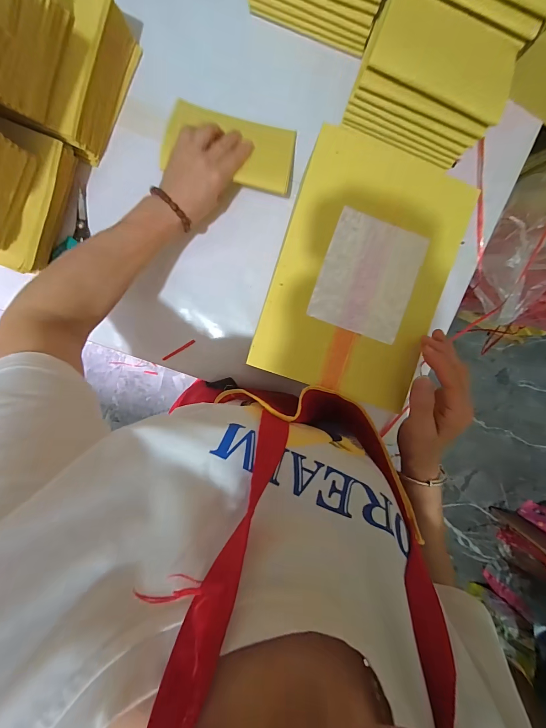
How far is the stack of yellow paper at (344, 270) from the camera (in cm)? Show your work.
Edge pixels: (392, 146), (308, 385)
True size ~ 23.6 cm
Apparent size = sqrt((392 - 308)**2 + (385 - 146)**2) = 253 px
Focal length ~ 300 px
Distance from the camera = focal length * true size / apparent size = 300 * 23.6 / 253 = 28.0 cm
